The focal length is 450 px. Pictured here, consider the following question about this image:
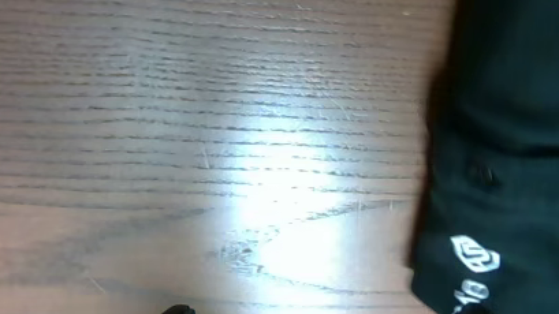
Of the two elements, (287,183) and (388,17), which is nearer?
(388,17)

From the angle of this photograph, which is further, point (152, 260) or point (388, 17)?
point (152, 260)

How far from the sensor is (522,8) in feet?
0.525

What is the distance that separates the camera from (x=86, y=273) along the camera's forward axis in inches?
9.46

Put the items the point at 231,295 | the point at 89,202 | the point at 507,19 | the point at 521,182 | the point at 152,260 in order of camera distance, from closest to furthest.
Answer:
1. the point at 507,19
2. the point at 521,182
3. the point at 89,202
4. the point at 152,260
5. the point at 231,295

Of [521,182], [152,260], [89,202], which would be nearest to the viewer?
[521,182]

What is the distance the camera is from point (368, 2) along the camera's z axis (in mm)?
179

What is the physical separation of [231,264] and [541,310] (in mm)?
176

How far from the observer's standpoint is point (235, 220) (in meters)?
0.232

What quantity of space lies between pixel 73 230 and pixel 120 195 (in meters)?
0.031

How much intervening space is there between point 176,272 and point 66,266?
0.054 meters

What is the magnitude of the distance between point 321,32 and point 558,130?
10.7 cm

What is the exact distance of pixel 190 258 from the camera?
0.242 meters

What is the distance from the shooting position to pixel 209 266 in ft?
0.810

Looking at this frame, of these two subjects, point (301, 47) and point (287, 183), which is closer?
point (301, 47)

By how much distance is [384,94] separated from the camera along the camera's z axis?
0.202m

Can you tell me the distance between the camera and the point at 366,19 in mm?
183

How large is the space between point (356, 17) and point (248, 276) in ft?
0.503

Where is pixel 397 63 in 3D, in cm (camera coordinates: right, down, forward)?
(5.2, -4.2, 19.4)

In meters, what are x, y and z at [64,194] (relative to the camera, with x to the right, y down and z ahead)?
(-0.097, 0.017, 0.213)

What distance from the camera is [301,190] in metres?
0.226

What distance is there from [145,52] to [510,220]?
0.180 meters

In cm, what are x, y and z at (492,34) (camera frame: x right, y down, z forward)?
(8.5, -4.9, 17.0)
